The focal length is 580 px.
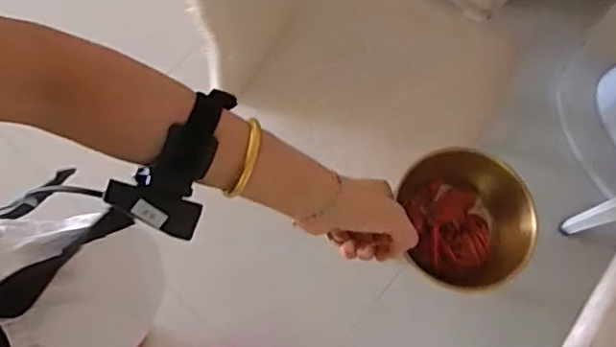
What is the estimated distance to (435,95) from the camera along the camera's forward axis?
3.487ft

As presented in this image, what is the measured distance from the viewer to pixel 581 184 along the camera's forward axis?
5.163 ft

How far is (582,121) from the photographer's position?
1598mm

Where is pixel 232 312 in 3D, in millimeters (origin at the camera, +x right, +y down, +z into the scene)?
(-199, 369, 1527)

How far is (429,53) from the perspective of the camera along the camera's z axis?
111.6cm

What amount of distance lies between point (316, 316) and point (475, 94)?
795mm

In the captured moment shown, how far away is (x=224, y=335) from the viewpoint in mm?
1506

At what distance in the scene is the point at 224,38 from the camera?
905 mm

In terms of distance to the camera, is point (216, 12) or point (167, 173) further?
point (216, 12)

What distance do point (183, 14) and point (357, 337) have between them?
3.361 feet

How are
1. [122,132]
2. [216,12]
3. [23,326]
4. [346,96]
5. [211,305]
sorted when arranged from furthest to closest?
1. [211,305]
2. [346,96]
3. [216,12]
4. [23,326]
5. [122,132]

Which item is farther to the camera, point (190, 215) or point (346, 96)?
point (346, 96)

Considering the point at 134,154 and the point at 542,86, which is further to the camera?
the point at 542,86

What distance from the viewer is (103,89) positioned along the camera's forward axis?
354 mm

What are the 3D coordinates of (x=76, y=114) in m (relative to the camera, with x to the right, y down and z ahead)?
(-0.146, -0.037, 0.364)

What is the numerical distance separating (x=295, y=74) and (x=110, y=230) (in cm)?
50.0

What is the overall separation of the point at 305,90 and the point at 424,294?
74.4cm

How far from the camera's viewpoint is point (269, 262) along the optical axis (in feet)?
5.140

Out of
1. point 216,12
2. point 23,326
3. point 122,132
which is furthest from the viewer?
point 216,12

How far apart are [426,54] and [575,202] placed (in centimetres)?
74.2

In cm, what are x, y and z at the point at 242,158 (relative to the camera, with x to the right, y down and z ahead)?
(-4.9, -1.1, 43.1)

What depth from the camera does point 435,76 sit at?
108.2 centimetres

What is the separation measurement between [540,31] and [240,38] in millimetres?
1061
